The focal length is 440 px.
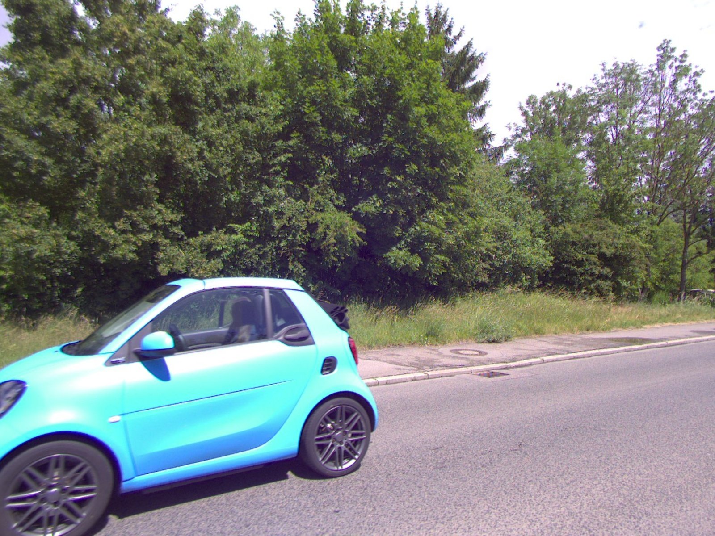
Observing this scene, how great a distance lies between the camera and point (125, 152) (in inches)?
338

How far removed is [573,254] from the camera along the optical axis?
1973 centimetres

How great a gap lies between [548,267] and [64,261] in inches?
769

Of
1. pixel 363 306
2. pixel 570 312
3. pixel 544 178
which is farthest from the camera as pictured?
pixel 544 178

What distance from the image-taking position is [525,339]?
11.1 metres

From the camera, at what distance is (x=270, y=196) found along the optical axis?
12.2 meters

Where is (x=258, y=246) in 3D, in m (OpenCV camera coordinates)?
(-2.84, -0.59, 12.54)

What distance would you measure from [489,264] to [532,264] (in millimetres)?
1975

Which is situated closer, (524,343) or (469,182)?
(524,343)

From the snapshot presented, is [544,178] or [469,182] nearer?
[469,182]

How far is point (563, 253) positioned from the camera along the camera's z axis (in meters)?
20.6

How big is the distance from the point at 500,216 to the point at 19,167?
49.1 ft

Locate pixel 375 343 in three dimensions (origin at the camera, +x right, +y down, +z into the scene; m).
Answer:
(0.14, 0.60, 3.62)

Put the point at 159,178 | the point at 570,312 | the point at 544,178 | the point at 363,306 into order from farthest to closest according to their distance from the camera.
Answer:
the point at 544,178 > the point at 570,312 > the point at 159,178 > the point at 363,306

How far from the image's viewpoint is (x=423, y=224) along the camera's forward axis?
1278 cm

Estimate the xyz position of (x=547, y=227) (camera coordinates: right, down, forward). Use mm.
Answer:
(8617, -1762, 20225)

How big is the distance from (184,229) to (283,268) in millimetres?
2880

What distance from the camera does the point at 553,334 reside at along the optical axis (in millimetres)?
12098

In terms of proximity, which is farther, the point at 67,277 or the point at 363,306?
the point at 67,277

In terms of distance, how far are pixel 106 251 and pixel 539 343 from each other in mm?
9780

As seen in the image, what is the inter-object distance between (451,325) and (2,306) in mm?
9964

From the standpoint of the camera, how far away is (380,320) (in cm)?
379

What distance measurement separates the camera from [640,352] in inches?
384
